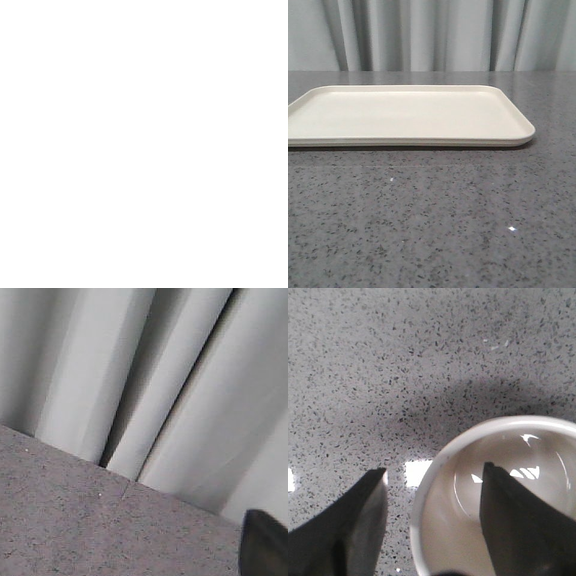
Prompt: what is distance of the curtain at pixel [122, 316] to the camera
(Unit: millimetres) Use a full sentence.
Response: The range from the camera to the curtain at pixel [122, 316] is 531 millimeters.

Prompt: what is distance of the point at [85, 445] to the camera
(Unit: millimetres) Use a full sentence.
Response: The range from the camera to the point at [85, 445] is 629 millimeters.

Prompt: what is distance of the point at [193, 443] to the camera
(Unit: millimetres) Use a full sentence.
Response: The range from the camera to the point at [193, 443] is 600 millimeters.

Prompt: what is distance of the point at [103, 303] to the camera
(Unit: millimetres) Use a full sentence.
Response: The range from the camera to the point at [103, 303] is 538 millimeters.

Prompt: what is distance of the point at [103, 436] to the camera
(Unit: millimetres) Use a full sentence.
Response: The range from the camera to the point at [103, 436] is 629 millimeters.

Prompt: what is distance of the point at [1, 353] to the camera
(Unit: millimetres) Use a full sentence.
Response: The range from the camera to the point at [1, 353] is 599 millimeters.

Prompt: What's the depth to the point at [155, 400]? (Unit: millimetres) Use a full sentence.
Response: The camera sees the point at [155, 400] at a depth of 578 millimeters.

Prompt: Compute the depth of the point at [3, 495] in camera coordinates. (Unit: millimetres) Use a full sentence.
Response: The image puts the point at [3, 495] at a depth of 540 millimeters.

